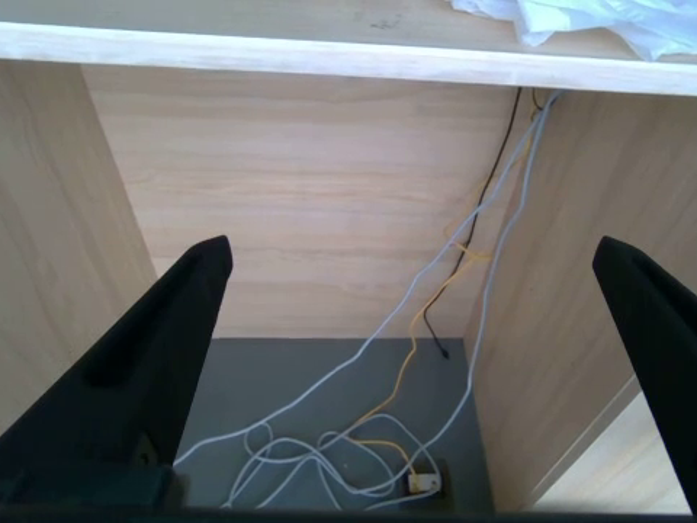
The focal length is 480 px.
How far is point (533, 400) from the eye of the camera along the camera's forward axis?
0.824m

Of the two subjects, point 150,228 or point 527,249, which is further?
point 150,228

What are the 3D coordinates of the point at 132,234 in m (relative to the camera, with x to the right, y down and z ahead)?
(-0.418, -0.050, 0.961)

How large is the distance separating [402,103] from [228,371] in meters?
0.767

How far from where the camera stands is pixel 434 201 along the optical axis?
37.52 inches

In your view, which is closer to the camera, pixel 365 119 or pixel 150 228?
pixel 365 119

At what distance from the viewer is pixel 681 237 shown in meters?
0.480

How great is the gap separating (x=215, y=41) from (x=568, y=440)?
723mm

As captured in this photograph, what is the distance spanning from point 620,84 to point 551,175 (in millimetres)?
561

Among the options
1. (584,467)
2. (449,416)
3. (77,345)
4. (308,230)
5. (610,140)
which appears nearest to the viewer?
(610,140)

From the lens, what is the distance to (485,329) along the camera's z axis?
108.2 centimetres

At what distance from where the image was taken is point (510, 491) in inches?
36.44

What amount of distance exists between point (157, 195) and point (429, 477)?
82.0 centimetres

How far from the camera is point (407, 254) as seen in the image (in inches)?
41.68

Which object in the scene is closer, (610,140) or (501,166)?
(610,140)

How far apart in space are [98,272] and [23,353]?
19.3cm

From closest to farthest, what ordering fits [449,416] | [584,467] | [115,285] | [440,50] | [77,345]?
[440,50] → [584,467] → [77,345] → [115,285] → [449,416]

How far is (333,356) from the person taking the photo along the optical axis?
1217mm

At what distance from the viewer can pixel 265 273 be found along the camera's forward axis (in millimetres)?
1098

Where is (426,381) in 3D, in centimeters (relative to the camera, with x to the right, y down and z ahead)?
(19.6, 30.4, 117.6)

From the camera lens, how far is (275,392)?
1.159 meters

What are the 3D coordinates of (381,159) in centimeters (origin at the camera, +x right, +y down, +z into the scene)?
(6.2, -18.7, 88.8)

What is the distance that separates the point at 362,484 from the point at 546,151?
30.79 inches
